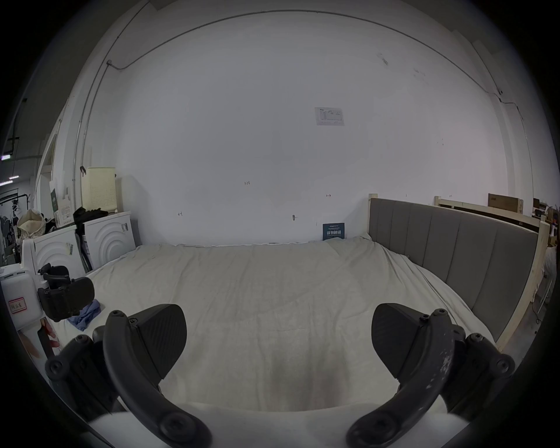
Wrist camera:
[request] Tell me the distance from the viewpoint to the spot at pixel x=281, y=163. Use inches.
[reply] Roughly 46.5 in
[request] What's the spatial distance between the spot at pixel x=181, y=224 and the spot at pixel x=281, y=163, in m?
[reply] Roughly 1.002 m
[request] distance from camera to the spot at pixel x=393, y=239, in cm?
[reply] Roughly 78.5 cm
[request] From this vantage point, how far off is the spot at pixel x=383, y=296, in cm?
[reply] Roughly 47.0 cm
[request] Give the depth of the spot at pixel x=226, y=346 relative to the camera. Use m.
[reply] Roughly 0.344 m
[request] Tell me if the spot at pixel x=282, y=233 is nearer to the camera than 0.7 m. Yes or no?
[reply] No
